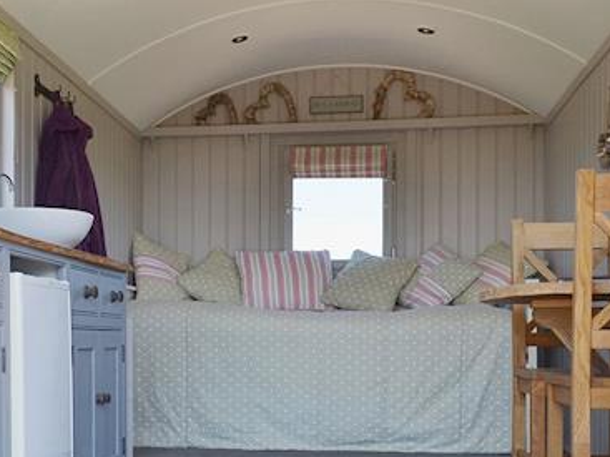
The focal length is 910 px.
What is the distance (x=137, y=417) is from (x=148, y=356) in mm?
332

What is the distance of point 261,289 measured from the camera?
5.60 m

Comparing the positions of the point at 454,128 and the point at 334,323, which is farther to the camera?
the point at 454,128

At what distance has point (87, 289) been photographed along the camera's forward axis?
10.2ft

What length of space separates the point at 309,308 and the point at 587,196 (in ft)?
9.97

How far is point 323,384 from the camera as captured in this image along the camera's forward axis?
15.7 ft

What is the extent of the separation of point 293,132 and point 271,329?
185cm

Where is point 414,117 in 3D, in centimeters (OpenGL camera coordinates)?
(73, 75, -620)

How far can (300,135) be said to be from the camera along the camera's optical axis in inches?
248

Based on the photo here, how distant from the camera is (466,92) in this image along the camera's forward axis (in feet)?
20.2

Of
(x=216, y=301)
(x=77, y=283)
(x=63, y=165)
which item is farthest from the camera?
(x=216, y=301)

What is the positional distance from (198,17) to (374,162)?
1819 millimetres

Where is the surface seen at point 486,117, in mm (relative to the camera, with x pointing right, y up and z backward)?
(1190, 732, -6098)

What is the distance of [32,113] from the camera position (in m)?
4.20

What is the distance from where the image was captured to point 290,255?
584cm

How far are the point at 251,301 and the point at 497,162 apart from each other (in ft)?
6.26

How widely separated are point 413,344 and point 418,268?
3.25ft

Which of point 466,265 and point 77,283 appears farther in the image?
point 466,265

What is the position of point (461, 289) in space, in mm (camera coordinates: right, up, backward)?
(932, -369, -5506)

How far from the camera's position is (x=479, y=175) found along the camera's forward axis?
6.12 meters

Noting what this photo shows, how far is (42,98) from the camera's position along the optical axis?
4.34 meters

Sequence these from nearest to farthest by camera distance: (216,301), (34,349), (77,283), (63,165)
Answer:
(34,349) → (77,283) → (63,165) → (216,301)

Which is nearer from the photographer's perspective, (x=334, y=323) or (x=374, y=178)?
(x=334, y=323)
